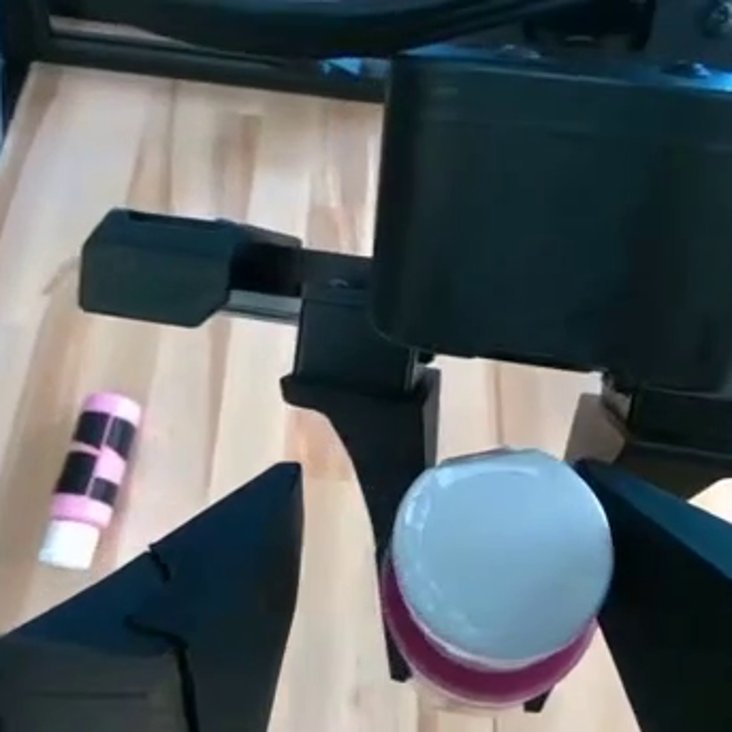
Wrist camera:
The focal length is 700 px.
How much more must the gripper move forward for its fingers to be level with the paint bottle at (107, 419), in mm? 274mm
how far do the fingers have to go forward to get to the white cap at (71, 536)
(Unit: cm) 22.8cm
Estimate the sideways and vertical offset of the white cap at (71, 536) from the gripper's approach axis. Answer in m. Left: 0.184m / down: 0.158m
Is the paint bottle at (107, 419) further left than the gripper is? Yes
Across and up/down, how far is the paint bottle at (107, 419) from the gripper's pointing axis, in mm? Left: 174mm / down: 109mm
